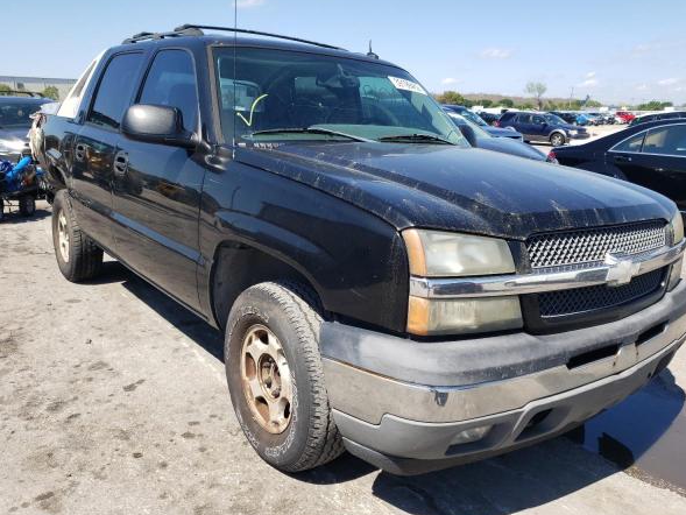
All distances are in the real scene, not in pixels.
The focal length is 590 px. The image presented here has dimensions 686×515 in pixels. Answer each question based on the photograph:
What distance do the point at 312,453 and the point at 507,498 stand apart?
857 millimetres

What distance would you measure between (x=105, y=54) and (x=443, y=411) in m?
3.95

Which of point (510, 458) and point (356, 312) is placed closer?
point (356, 312)

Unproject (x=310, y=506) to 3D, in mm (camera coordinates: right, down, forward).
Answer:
(-131, 999, 2368)

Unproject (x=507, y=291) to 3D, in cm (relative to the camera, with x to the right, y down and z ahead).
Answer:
(53, 11, 190)

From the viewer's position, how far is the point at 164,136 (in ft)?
9.49

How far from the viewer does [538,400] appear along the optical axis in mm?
1931

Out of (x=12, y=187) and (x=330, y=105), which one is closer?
(x=330, y=105)

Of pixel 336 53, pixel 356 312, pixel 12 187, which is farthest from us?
pixel 12 187

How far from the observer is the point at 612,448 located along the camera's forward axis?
9.47 feet

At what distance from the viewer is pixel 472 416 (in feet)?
6.02

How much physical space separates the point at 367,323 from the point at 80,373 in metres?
2.27

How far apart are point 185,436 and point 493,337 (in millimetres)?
1666

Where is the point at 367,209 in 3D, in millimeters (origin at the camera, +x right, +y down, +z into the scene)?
(83, -164, 2005)

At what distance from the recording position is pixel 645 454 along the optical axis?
283cm

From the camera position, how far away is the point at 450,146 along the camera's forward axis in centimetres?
320

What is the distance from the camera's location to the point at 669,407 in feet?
10.9

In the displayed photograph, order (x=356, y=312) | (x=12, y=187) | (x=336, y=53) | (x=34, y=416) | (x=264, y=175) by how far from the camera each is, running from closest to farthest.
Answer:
(x=356, y=312) < (x=264, y=175) < (x=34, y=416) < (x=336, y=53) < (x=12, y=187)

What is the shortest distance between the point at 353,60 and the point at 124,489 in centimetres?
270

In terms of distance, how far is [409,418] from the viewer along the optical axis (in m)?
1.84

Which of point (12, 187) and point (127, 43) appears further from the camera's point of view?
point (12, 187)

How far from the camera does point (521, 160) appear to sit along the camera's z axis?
2.96 m

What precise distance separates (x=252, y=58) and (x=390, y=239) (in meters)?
1.74
